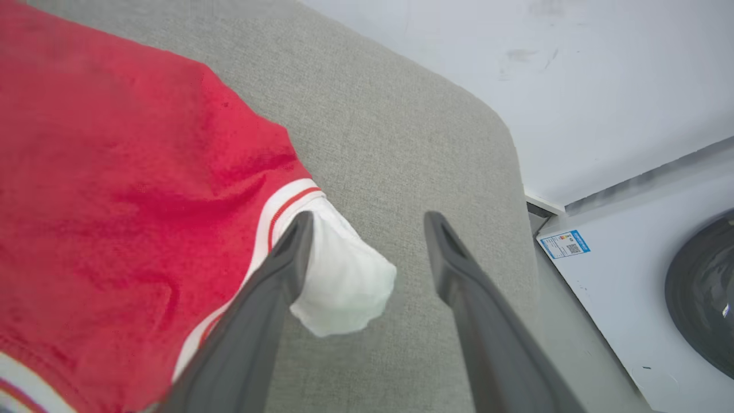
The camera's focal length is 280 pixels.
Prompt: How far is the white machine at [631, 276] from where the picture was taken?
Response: 26.3 inches

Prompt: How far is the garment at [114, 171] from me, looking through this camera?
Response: 5.3 inches

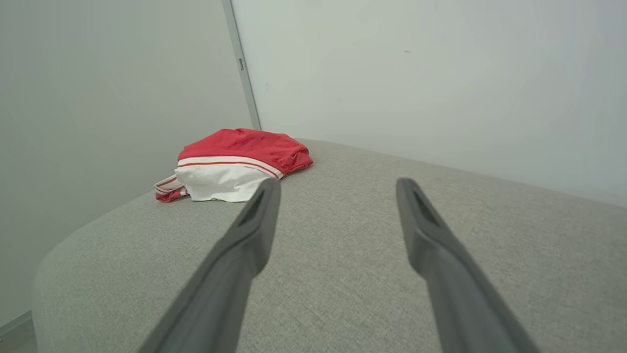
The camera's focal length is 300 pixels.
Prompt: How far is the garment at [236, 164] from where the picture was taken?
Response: 17.3 inches

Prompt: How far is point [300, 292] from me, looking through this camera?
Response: 10.3 inches

